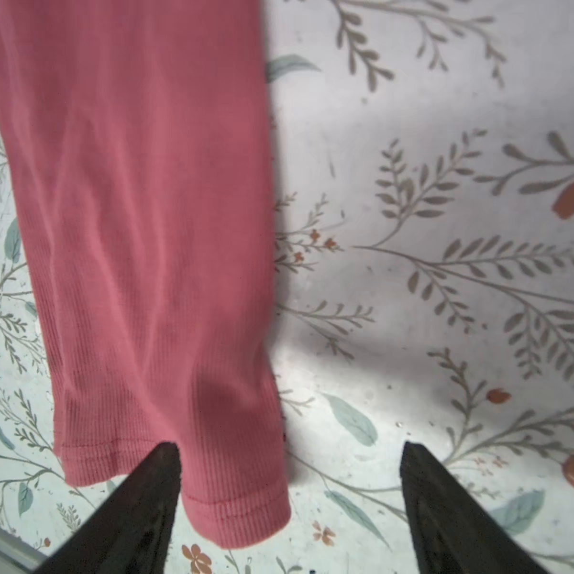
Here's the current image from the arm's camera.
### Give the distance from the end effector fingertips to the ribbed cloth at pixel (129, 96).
Distance from the claw tips to the ribbed cloth is estimated at 5 inches.

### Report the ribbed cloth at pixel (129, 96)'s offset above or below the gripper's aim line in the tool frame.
The TCP, moving up or down in the tool frame to center on the ribbed cloth at pixel (129, 96), needs to go 4 inches up.

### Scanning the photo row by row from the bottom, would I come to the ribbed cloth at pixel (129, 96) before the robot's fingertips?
No.

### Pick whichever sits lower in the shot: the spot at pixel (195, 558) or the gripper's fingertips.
In the shot, the spot at pixel (195, 558) appears lower than the gripper's fingertips.

